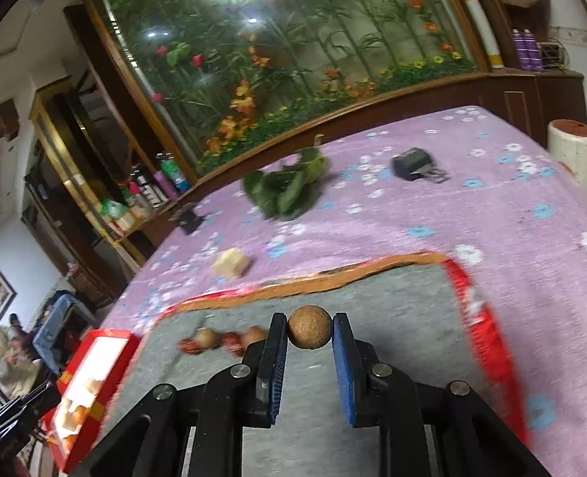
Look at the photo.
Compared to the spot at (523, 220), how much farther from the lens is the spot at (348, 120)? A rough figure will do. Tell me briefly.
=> About 99 cm.
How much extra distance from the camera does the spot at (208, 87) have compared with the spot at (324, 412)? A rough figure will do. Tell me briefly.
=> 111 cm behind.
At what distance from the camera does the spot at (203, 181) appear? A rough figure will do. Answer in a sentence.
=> The camera is 153 cm from the spot at (203, 181).
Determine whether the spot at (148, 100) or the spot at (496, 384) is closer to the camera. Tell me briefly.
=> the spot at (496, 384)
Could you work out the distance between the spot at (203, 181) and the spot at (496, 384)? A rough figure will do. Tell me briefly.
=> About 166 cm.
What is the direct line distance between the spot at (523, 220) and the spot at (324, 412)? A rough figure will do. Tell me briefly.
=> Just about 23 cm.
